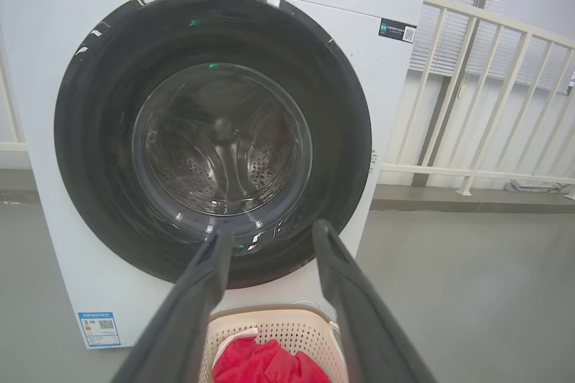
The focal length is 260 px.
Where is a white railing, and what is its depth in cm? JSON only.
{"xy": [564, 173], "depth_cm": 177.0}
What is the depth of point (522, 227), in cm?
140.4
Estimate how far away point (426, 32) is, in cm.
128.7
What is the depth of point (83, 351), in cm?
55.4
